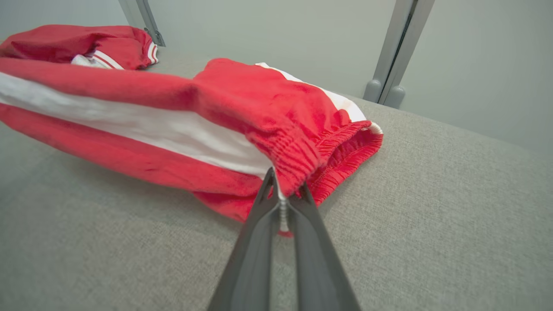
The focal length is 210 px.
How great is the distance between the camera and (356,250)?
0.17 metres

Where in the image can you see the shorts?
[216, 108]

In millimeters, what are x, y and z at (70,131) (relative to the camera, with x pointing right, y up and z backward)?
(-147, 17, -146)

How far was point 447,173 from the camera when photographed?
21.8cm

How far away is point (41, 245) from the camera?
17.8cm

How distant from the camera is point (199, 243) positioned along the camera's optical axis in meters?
0.17

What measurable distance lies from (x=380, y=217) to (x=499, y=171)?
0.533ft

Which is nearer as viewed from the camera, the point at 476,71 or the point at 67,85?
the point at 67,85

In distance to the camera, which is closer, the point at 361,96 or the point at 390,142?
the point at 390,142

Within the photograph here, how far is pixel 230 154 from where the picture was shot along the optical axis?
0.393 ft

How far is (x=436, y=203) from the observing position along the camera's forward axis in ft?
0.63

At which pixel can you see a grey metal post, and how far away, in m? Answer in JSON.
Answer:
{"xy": [395, 47], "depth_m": 0.531}

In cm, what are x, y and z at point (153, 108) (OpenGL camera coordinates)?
(-7.1, 2.7, -12.2)

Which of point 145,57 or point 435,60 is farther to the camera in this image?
point 435,60

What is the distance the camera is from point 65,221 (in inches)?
7.49

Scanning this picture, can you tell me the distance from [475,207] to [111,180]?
0.36m

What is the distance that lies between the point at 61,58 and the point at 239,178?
0.45m

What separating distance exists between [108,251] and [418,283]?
0.798 ft

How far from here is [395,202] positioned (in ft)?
0.63
